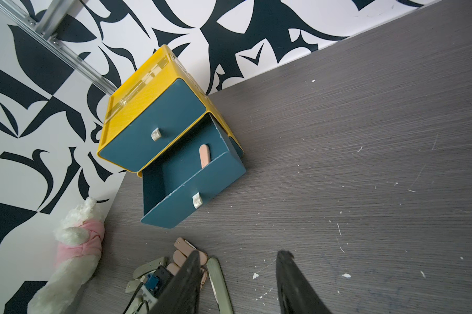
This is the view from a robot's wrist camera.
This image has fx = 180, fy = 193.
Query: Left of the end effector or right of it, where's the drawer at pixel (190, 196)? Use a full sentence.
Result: Relative to the end effector, the drawer at pixel (190, 196) falls on the left.
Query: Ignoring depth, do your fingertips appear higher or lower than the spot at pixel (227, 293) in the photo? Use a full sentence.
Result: The fingertips are higher in the photo.
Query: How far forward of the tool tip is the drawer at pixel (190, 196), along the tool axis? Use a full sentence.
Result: The gripper's remaining advance to be level with the drawer at pixel (190, 196) is 174 mm.
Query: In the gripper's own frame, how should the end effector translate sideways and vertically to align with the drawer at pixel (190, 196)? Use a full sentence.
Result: Move the gripper 90 mm to the left and 96 mm down.
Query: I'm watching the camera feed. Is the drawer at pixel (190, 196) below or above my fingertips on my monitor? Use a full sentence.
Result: In the shot, the drawer at pixel (190, 196) is above the fingertips.
